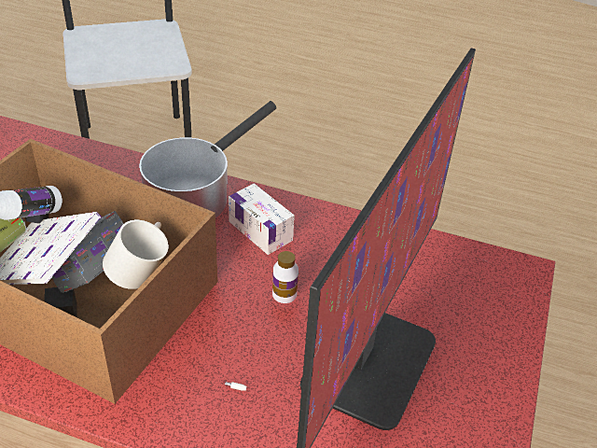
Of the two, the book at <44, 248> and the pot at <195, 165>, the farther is the pot.
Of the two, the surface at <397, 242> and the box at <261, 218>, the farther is the box at <261, 218>.
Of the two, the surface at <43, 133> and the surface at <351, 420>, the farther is the surface at <43, 133>.
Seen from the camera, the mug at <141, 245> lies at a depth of 4.2 ft.
